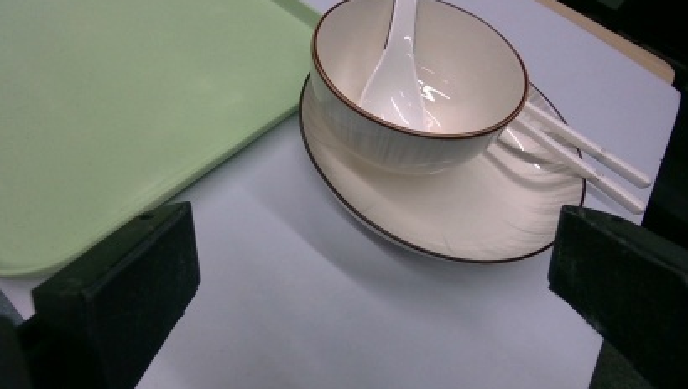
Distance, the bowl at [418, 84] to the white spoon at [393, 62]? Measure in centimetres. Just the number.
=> 2.1
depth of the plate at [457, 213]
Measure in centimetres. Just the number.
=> 22.0
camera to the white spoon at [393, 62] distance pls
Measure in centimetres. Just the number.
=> 21.9
